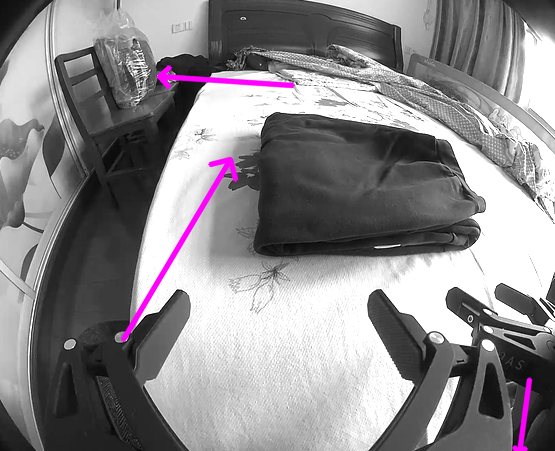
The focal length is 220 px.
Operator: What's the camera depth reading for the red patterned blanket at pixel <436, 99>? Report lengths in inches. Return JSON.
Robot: {"estimate_in": 27.0}
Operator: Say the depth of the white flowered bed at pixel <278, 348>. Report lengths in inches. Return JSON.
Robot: {"estimate_in": 5.4}
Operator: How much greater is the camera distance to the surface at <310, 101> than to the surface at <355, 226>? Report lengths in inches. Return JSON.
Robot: {"estimate_in": 15.2}
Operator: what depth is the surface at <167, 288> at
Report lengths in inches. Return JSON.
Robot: {"estimate_in": 6.3}
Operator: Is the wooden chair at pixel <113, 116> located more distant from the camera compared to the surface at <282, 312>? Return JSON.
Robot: {"estimate": true}
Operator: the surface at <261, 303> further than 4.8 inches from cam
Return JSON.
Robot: {"estimate": true}
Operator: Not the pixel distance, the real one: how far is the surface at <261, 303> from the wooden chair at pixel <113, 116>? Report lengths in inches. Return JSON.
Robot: {"estimate_in": 41.3}
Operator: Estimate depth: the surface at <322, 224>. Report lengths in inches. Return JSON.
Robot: {"estimate_in": 6.4}
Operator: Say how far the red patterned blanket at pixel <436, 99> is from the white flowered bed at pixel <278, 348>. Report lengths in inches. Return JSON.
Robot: {"estimate_in": 45.8}
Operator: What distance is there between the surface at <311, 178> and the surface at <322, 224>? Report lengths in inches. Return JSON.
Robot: {"estimate_in": 2.2}
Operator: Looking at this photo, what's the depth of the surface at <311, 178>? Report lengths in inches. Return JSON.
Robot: {"estimate_in": 7.7}
